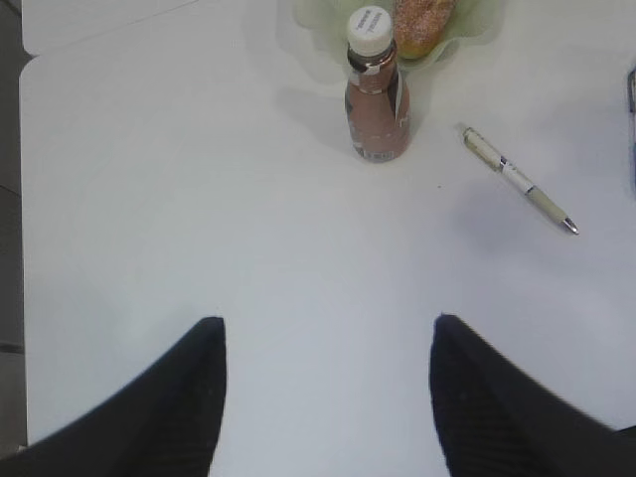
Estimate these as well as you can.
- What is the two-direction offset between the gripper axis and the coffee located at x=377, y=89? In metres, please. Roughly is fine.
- It's 0.04 metres right and 0.03 metres up.
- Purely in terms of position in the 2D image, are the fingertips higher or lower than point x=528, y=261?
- The fingertips are lower in the 2D image.
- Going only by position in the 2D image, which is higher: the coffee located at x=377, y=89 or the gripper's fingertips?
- The coffee located at x=377, y=89 is higher in the 2D image.
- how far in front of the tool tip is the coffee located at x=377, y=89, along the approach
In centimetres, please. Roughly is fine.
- Estimated 30 centimetres.
